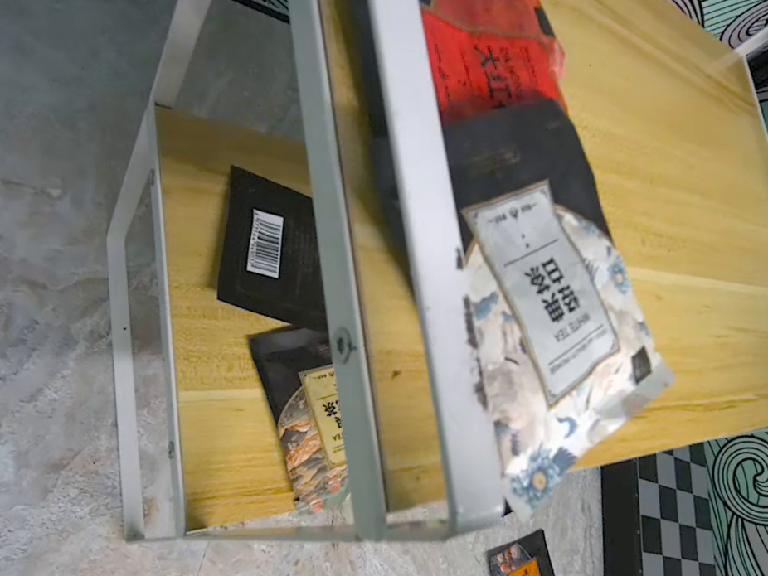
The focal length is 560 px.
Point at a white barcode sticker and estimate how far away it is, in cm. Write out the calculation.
Pixel: (267, 223)
Opposite edges: (262, 274), (268, 213)
Size in the image = √((268 - 262)² + (274 - 213)²) = 61 px
True size ≈ 3.3 cm
Distance = focal length · true size / size in the image = 560 · 3.3 / 61 = 30.3 cm
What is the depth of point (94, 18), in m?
0.436
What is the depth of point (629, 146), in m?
0.214
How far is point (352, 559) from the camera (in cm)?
46.4
